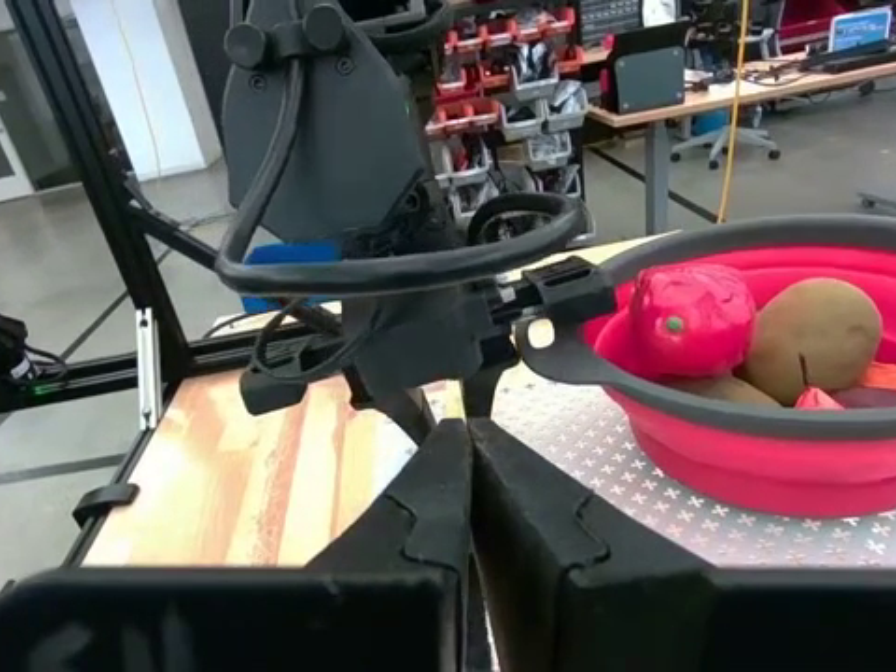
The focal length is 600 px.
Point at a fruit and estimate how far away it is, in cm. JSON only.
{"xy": [693, 307], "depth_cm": 26.0}
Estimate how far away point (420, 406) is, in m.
0.307
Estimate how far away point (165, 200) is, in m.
4.909
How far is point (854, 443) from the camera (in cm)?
20.7
